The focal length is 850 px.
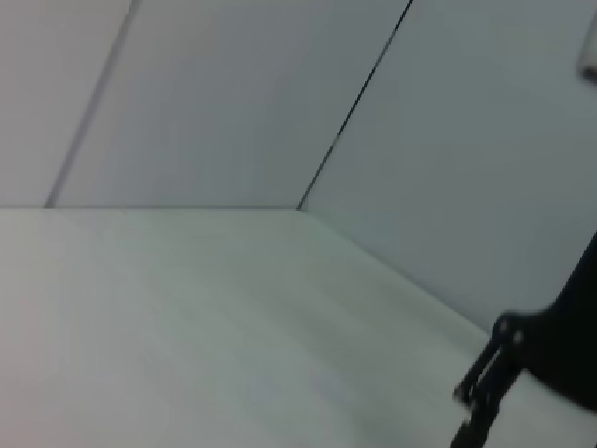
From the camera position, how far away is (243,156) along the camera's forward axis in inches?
30.81

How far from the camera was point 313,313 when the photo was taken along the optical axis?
2.222ft

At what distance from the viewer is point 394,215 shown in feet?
2.95

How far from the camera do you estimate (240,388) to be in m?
0.51

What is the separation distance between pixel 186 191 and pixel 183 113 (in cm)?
8.9

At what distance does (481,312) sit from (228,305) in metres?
0.35

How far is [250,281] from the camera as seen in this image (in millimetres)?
675

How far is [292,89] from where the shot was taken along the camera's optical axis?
0.78m

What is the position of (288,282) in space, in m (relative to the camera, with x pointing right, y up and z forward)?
(-0.008, -0.050, 0.714)

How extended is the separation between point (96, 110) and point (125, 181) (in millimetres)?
86

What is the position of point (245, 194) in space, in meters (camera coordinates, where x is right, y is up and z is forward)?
(-0.052, 0.029, 0.828)

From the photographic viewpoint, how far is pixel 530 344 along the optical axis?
0.40m

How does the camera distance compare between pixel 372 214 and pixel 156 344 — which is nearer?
pixel 156 344

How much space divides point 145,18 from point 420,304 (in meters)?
0.40

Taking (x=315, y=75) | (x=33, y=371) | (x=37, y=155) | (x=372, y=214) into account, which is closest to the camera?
(x=33, y=371)

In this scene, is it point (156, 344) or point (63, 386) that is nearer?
point (63, 386)

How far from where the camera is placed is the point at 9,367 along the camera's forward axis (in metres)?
0.42

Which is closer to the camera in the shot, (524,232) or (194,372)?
(194,372)

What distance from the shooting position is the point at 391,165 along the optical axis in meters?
0.90

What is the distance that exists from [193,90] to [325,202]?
0.977 feet

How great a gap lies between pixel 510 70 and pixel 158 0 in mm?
386

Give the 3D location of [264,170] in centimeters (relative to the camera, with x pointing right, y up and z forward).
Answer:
(-3.3, 5.2, 82.9)

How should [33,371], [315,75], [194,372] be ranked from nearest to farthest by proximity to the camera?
[33,371]
[194,372]
[315,75]
